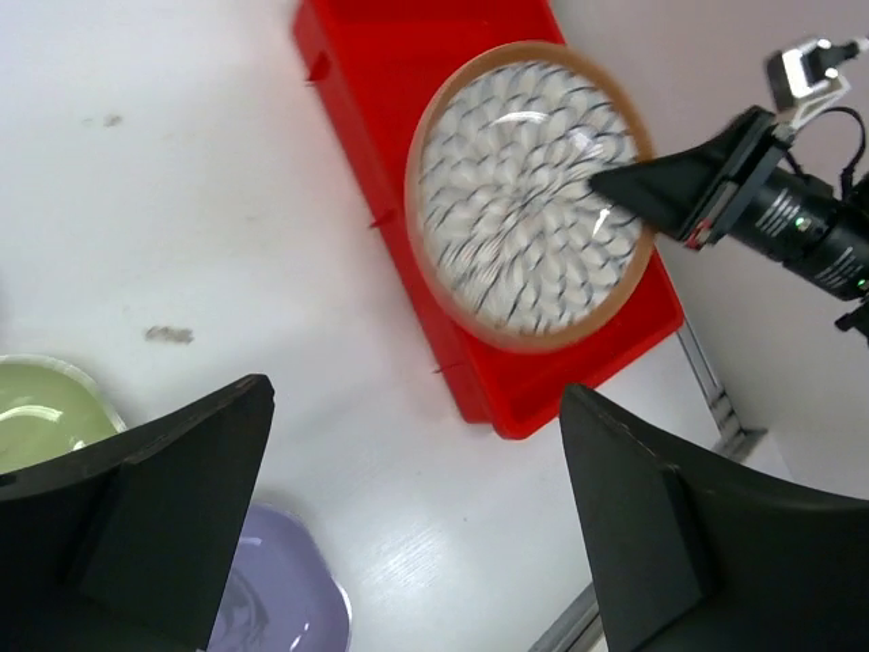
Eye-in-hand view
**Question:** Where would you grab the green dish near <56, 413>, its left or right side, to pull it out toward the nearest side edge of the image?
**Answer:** left

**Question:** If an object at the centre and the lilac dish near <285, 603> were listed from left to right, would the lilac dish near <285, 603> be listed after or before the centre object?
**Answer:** before

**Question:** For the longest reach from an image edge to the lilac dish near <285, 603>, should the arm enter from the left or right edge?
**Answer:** right

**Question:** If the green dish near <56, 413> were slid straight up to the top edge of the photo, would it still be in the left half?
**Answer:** yes

